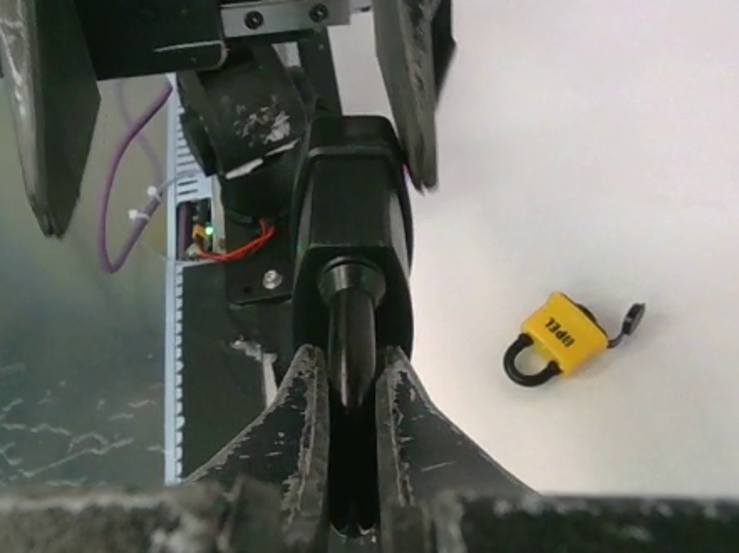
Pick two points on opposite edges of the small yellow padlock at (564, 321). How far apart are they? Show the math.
True size ≈ 4.6 cm
Edges: (550, 297), (586, 359)
Size in pixels = sqrt((586 - 550)^2 + (359 - 297)^2) = 72 px
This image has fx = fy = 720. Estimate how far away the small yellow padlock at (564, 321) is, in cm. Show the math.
Depth = focal length * true size / size in pixels = 720 * 4.6 / 72 = 46.0 cm
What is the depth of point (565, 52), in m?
0.66
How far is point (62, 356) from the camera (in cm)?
52.4
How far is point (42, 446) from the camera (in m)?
0.48
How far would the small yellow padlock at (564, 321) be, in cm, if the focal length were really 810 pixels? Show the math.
Depth = focal length * true size / size in pixels = 810 * 4.6 / 72 = 51.7 cm
